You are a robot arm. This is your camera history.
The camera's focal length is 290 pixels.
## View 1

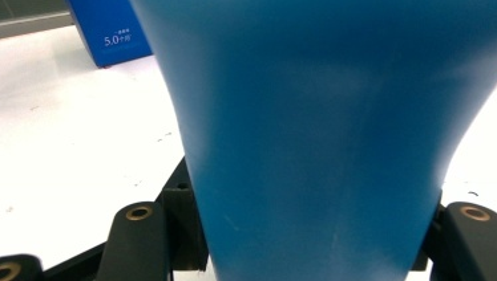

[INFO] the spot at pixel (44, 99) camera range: 0.33 meters
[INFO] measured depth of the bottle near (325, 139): 0.04 meters
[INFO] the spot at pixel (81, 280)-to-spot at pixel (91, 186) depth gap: 0.15 meters
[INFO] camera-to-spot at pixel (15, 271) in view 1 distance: 0.06 meters
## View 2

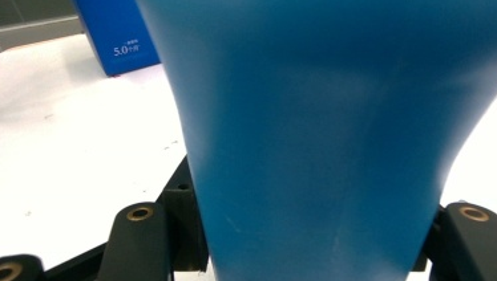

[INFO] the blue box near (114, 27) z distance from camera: 0.37 meters
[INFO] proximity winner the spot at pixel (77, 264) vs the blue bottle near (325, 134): the blue bottle near (325, 134)
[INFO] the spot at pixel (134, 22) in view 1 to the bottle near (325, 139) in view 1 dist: 0.40 meters
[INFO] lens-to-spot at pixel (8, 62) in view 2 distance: 0.47 meters
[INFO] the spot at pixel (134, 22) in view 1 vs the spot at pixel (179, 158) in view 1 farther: the spot at pixel (134, 22) in view 1
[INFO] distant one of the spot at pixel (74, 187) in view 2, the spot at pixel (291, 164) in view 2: the spot at pixel (74, 187) in view 2
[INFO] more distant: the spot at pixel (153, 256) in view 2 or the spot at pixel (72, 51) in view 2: the spot at pixel (72, 51) in view 2
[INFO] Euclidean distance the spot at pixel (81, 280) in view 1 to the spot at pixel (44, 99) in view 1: 0.33 meters
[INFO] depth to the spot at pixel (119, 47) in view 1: 0.38 meters
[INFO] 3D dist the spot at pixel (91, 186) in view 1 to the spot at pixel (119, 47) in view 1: 0.23 meters
